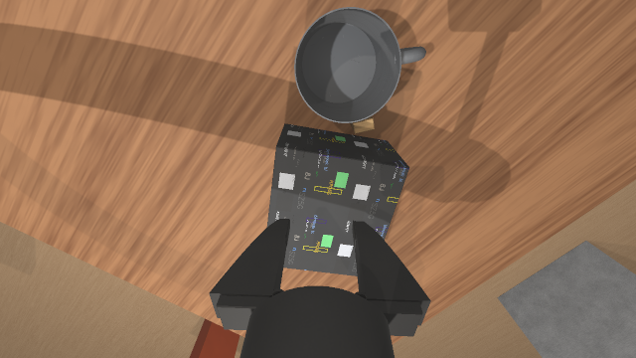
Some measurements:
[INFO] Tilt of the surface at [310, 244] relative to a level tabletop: 0 deg
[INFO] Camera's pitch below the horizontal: 64 deg
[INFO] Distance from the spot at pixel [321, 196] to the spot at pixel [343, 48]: 15 centimetres
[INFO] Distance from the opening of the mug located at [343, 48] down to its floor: 7 centimetres
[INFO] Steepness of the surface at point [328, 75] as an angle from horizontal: 0 deg
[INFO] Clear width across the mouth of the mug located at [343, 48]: 8 centimetres
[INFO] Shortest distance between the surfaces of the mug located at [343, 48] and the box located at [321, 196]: 3 centimetres
